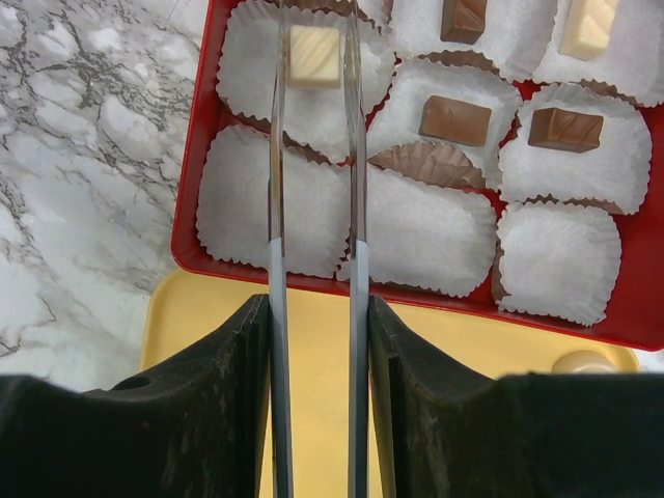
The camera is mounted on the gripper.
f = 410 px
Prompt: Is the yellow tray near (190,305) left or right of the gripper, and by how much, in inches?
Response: left 3.1in

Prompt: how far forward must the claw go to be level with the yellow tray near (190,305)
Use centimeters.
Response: 4.8cm

